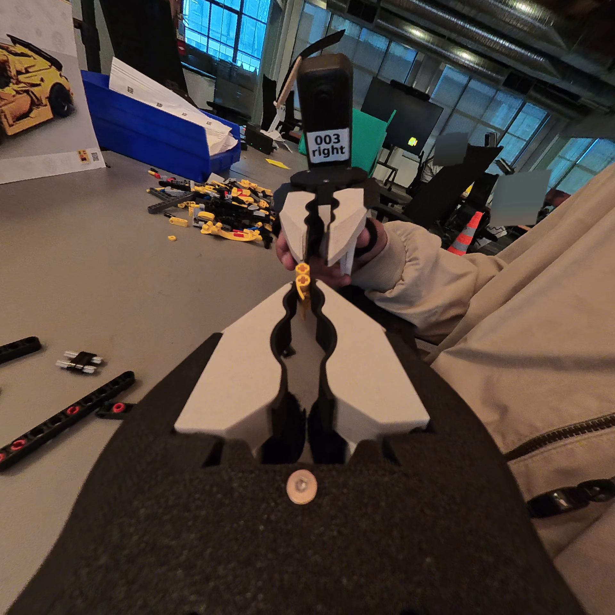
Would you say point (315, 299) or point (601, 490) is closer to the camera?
point (315, 299)

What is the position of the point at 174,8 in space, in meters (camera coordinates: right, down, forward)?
(-1.583, -3.560, 3.069)

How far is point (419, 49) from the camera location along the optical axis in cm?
474.5

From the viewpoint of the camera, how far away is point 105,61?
10.159 feet

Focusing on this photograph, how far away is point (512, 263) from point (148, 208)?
1.539ft

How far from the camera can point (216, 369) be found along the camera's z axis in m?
0.08

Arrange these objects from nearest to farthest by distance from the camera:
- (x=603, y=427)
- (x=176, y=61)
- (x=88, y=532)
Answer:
1. (x=88, y=532)
2. (x=603, y=427)
3. (x=176, y=61)

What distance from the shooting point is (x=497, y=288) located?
0.28 m

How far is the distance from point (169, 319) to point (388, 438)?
229mm

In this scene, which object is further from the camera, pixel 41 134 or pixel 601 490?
pixel 41 134

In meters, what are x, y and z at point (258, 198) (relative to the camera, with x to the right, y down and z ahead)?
(-0.085, -0.187, 0.444)

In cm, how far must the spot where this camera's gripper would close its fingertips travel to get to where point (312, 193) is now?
10.6

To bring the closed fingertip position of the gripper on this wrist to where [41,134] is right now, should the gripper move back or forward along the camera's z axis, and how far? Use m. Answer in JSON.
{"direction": "forward", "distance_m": 0.187}

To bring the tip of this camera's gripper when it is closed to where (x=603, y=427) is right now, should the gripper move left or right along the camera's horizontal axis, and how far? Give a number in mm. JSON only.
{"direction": "right", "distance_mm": 198}

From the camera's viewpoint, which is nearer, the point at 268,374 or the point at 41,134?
the point at 268,374

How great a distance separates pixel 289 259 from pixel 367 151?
1.33 metres

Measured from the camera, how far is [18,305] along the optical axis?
19.9 cm

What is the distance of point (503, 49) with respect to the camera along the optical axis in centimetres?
393.2

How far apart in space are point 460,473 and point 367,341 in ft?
0.15

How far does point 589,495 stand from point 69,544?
0.773 ft

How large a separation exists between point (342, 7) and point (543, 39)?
11.001 ft

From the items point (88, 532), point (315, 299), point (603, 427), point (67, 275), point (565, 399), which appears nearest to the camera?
point (88, 532)

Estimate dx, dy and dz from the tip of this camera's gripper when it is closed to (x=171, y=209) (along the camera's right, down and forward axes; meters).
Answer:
(-0.212, -0.139, 0.251)

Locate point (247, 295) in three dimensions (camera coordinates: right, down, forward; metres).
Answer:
(-0.070, -0.014, 0.300)

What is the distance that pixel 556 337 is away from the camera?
21.0 centimetres

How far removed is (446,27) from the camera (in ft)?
13.12

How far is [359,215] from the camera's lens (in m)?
0.18
